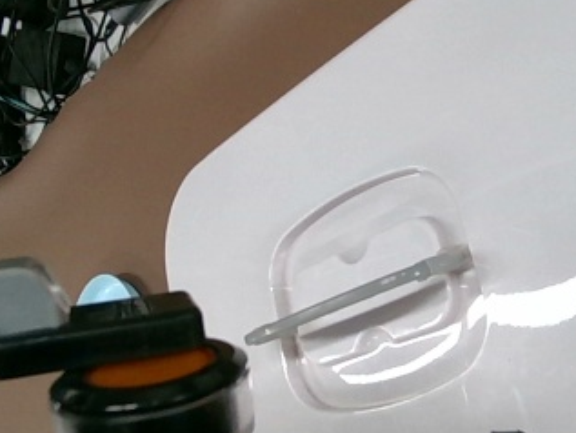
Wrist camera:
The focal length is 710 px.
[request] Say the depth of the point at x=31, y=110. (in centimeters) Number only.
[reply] 105.6
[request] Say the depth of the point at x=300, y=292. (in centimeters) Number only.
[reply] 36.4
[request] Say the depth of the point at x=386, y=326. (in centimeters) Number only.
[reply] 31.5
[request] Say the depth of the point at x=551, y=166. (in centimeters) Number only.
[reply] 25.2
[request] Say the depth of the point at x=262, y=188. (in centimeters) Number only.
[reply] 38.9
